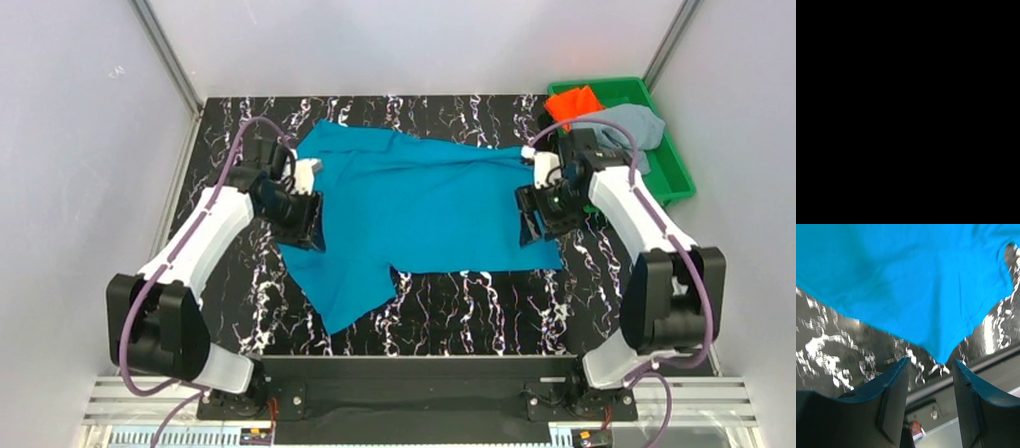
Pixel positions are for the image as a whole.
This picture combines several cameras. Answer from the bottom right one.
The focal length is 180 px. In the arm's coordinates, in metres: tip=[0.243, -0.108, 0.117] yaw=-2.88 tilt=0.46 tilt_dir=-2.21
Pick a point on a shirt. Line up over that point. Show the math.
Shirt: at (914, 280)
Where the gripper would land: (901, 309)
Gap right in the picture ≈ 0.018 m
Gap up in the picture ≈ 0.036 m
Picture right, in the arm's axes = (cos(yaw), sin(yaw)) = (cos(-2.88), sin(-2.88)) = (-0.966, -0.259)
Picture up, in the arm's axes = (-sin(yaw), cos(yaw)) = (0.259, -0.966)
Move = gap right * picture right + gap up * picture up = 0.018 * (-0.966, -0.259) + 0.036 * (0.259, -0.966) = (-0.008, -0.039) m
New position = tip + move = (0.243, -0.108) + (-0.008, -0.039) = (0.235, -0.147) m
Distance to move = sqrt((-0.008)^2 + (-0.039)^2) = 0.040 m
Lined up to begin with (within 0.02 m)? 0.040 >= 0.02, so no
